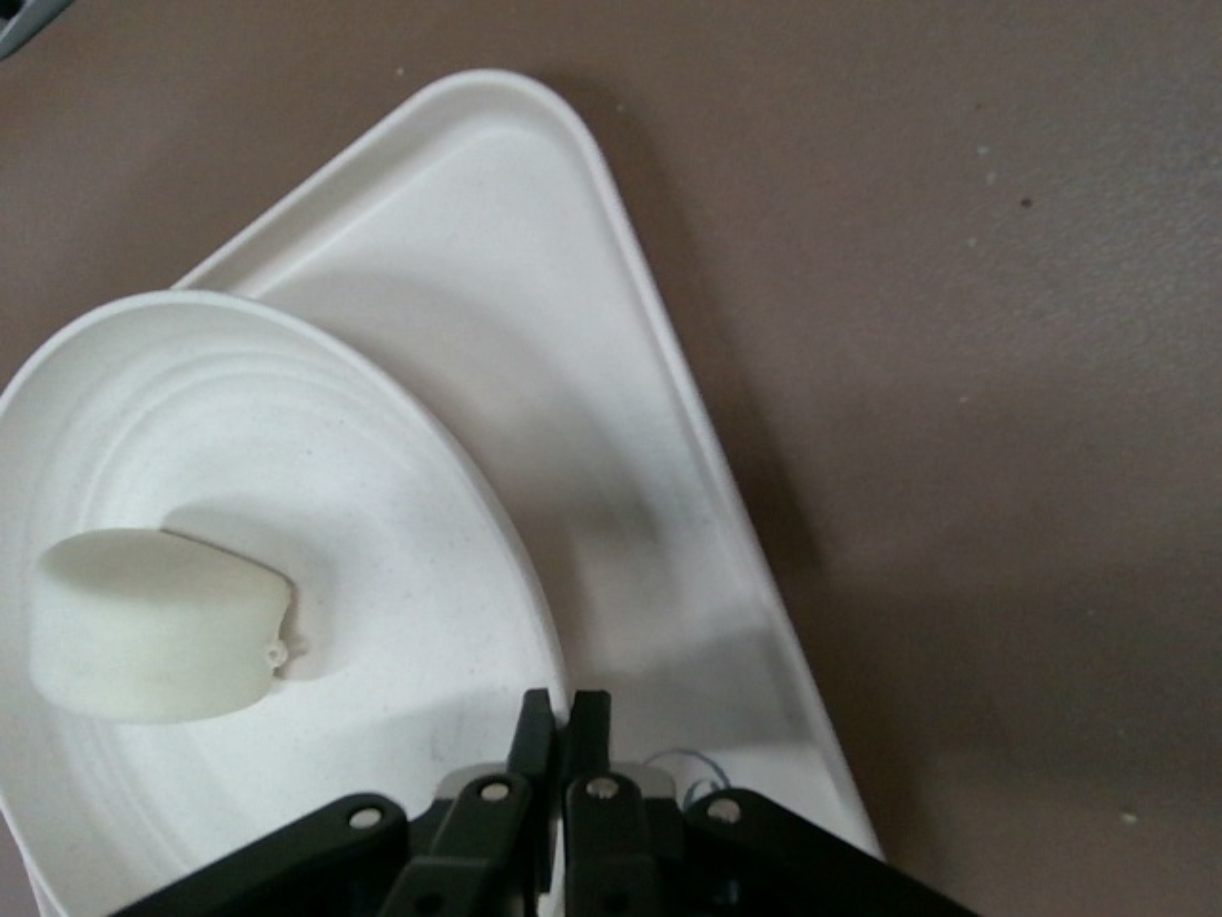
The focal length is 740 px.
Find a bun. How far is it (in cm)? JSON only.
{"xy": [163, 623], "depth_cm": 17.0}
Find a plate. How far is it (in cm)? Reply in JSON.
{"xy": [327, 480], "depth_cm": 18.4}
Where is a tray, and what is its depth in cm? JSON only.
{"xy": [631, 461], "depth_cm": 16.9}
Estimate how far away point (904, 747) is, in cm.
15.2
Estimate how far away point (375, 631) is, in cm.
18.9
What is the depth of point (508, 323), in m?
0.180
